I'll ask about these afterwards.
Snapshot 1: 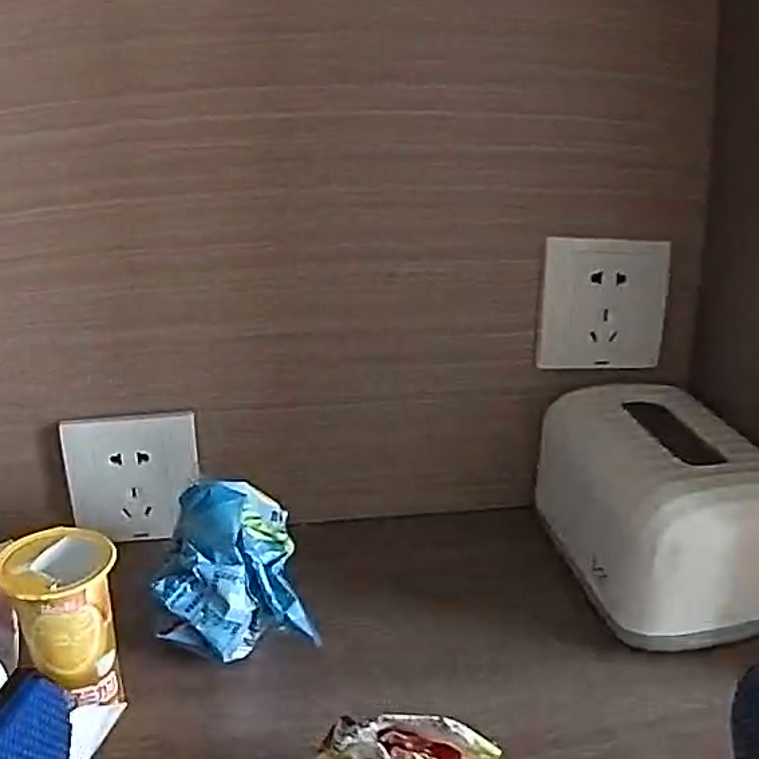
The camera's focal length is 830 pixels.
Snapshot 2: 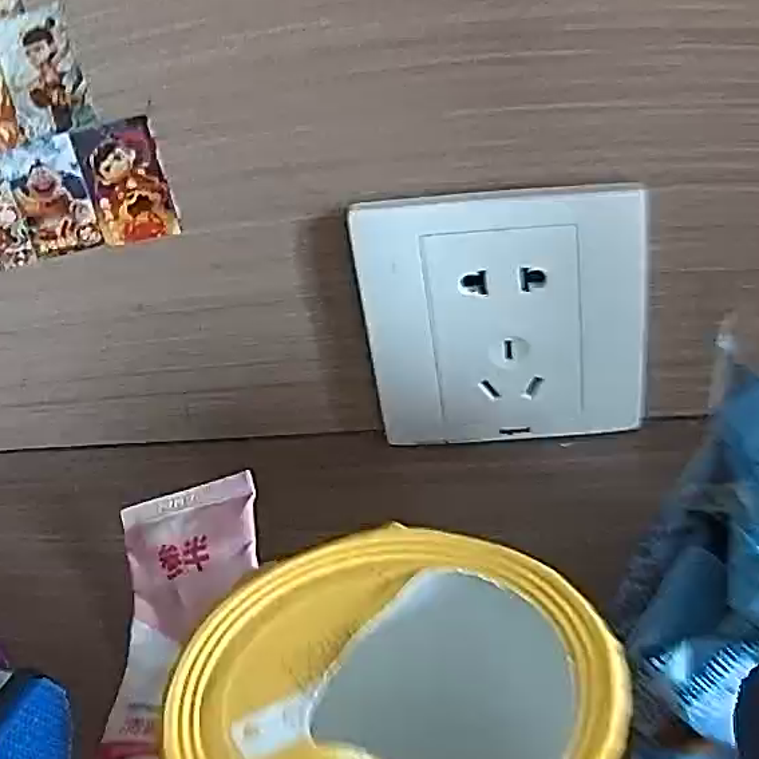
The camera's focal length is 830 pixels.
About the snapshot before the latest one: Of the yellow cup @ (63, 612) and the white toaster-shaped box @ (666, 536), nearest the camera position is the yellow cup.
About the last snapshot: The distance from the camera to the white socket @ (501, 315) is 240 mm.
